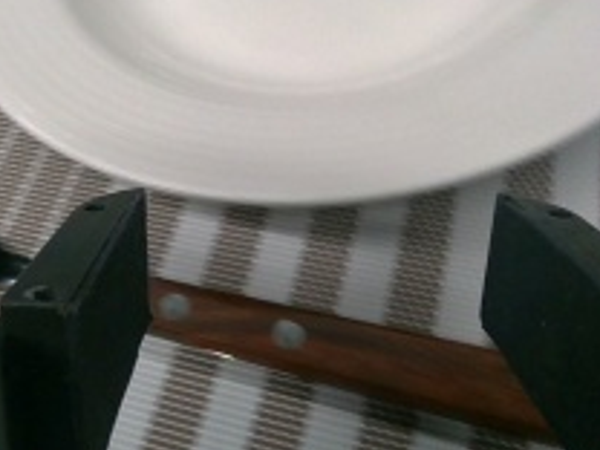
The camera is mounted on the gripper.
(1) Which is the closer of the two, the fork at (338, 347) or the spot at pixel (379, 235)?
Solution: The fork at (338, 347) is the nearer one.
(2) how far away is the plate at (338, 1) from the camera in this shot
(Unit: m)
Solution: Roughly 0.185 metres.
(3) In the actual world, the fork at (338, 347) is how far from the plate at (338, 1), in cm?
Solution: I get 10.4 centimetres.
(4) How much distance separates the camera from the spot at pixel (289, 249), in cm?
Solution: Somewhere near 15.9 centimetres.
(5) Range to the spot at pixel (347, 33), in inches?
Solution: Looks like 7.1 inches.
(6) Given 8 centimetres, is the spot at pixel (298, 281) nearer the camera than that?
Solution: No
